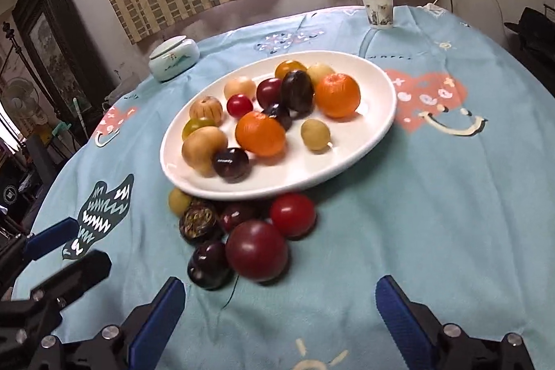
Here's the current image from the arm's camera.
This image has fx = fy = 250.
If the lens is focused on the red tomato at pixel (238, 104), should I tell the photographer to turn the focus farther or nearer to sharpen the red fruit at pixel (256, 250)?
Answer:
nearer
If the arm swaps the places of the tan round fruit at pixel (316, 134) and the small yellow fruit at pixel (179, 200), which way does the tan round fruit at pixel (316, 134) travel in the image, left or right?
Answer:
left
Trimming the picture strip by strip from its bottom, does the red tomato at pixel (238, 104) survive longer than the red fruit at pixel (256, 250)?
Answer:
yes
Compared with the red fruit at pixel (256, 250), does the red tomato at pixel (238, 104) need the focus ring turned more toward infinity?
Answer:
yes
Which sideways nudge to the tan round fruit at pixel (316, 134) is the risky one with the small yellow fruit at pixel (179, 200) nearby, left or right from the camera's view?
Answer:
left
